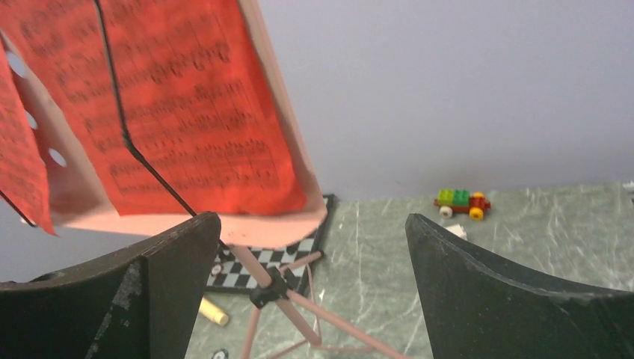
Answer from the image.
side shift to align with the tripod hub at column 269, row 293 - Left by 6.9 centimeters.
the red page at column 187, row 113 left/right of gripper - Left.
depth of the tripod hub at column 269, row 293 - 45.4 centimeters.
